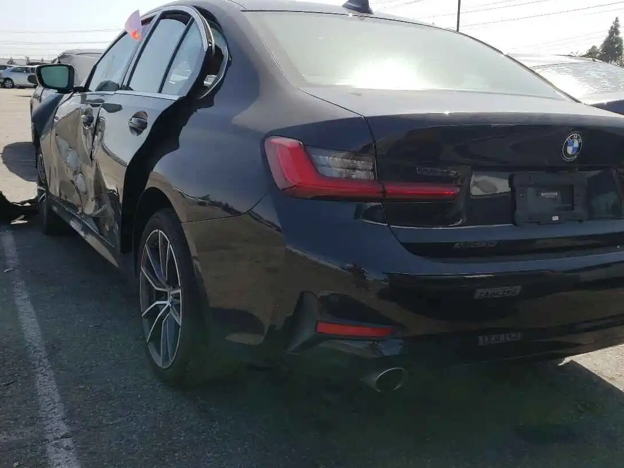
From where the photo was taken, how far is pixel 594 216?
8.49 ft

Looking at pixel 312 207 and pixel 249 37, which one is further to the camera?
pixel 249 37

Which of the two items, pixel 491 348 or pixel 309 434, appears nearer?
pixel 491 348

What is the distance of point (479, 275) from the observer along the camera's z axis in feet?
7.59

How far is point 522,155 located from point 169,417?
1781 millimetres

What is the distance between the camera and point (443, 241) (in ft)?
7.58

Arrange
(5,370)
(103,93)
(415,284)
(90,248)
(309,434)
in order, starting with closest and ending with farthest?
(415,284)
(309,434)
(5,370)
(103,93)
(90,248)

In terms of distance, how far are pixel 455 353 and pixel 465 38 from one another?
2113 mm

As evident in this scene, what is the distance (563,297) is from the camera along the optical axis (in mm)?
2446

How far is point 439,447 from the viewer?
112 inches

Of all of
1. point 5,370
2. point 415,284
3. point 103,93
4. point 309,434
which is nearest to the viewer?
point 415,284

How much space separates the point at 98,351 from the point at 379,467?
175 centimetres

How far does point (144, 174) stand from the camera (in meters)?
3.37

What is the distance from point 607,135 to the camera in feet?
8.48

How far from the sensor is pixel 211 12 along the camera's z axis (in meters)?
3.45

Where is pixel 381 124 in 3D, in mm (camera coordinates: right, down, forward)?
(221, -347, 2313)

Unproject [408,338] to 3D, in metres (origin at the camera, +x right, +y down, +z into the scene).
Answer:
(0.30, 0.33, 2.29)

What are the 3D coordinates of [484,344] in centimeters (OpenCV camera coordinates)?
(56, 36, 238)

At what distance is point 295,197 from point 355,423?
1165 mm

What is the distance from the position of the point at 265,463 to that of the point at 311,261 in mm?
900

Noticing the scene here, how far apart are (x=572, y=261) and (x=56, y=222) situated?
479 cm

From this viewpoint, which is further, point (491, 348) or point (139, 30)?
point (139, 30)

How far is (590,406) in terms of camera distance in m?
3.20
